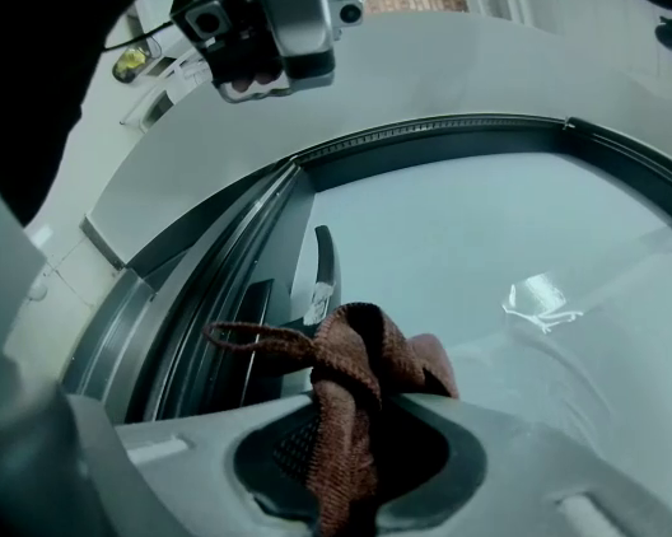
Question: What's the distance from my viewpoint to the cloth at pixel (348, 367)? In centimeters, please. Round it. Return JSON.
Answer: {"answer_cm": 8}

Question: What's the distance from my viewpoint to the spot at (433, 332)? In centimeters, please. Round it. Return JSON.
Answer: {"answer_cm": 12}

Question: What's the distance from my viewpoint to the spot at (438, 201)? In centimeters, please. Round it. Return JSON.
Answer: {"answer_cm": 24}

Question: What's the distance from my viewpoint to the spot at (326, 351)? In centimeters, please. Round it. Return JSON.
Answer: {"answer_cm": 8}

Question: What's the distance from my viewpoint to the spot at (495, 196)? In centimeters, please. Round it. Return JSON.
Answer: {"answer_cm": 21}

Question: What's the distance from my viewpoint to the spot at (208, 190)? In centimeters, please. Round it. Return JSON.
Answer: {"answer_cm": 51}

